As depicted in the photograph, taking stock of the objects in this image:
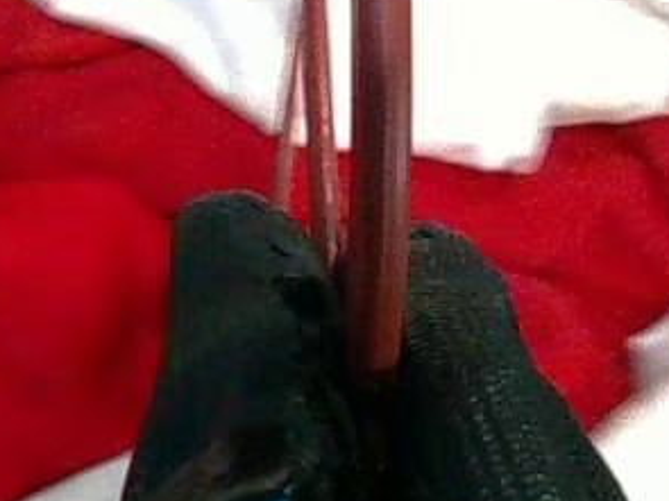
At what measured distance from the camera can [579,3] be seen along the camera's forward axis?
1.222 ft

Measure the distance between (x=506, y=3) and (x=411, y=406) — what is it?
30.2cm

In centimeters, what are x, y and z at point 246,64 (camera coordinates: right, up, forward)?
(-2.6, 5.4, 26.1)

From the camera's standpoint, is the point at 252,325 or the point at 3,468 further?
the point at 3,468

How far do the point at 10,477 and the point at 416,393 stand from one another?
0.167m

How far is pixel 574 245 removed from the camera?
35.3 centimetres

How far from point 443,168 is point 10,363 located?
16.1 cm

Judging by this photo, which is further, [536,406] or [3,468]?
[3,468]

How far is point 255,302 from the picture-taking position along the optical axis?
0.069 meters

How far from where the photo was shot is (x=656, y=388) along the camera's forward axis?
29.9cm

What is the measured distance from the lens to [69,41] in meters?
0.238

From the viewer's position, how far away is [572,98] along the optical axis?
350 mm

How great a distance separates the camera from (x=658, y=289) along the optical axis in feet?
1.269

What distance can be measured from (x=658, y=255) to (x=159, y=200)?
0.241 meters

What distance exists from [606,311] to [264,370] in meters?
0.305

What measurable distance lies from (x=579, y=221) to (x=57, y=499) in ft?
0.757

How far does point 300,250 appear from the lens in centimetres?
7.9

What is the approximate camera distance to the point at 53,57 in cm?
23.4

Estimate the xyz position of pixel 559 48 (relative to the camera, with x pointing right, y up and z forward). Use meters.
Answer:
(0.086, 0.078, 0.353)

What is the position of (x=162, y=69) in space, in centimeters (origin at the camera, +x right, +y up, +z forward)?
(-4.9, 5.1, 25.2)
